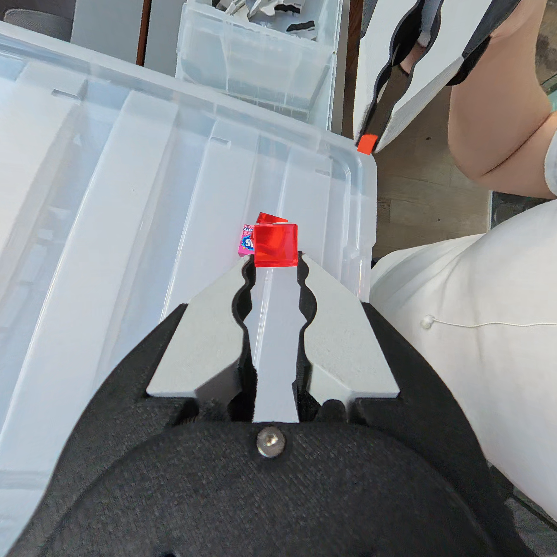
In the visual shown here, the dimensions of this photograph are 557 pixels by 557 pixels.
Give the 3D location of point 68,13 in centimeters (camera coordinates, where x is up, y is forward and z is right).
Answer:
(138.6, 122.2, -110.1)

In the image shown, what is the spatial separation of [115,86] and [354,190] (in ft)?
0.951

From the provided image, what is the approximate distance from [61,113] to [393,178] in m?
1.756

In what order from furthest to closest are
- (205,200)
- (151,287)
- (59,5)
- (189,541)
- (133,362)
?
1. (59,5)
2. (205,200)
3. (151,287)
4. (133,362)
5. (189,541)

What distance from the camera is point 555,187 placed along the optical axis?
28.7 cm

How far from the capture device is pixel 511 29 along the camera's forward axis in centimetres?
17.6

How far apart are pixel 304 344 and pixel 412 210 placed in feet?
6.025

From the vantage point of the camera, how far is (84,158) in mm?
229

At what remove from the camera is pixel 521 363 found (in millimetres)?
226

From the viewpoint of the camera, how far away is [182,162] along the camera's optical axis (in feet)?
0.833

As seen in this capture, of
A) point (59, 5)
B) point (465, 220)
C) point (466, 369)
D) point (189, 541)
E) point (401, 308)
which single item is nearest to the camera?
point (189, 541)

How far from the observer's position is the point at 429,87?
150 mm

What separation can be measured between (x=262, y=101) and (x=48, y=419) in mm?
803

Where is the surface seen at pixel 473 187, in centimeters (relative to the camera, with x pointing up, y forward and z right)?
(66.0, 170.1, 141.1)

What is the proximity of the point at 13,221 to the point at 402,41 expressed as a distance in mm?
338

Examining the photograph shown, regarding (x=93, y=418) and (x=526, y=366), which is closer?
(x=93, y=418)

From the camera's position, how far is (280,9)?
27.43 inches

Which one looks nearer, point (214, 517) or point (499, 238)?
point (214, 517)

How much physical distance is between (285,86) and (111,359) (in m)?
0.746

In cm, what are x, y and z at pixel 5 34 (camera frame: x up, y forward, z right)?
(23.8, 22.7, -26.6)

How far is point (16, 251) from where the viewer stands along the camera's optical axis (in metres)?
0.200

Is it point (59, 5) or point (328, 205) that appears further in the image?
point (59, 5)

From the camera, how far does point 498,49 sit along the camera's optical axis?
0.219m
